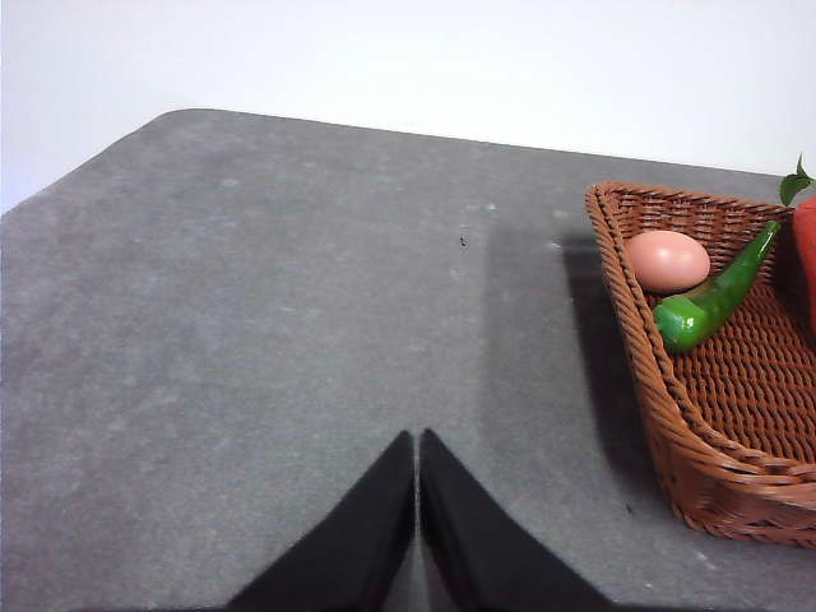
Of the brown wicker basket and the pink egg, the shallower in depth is the brown wicker basket.
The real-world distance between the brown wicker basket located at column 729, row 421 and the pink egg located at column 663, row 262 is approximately 4.8 in.
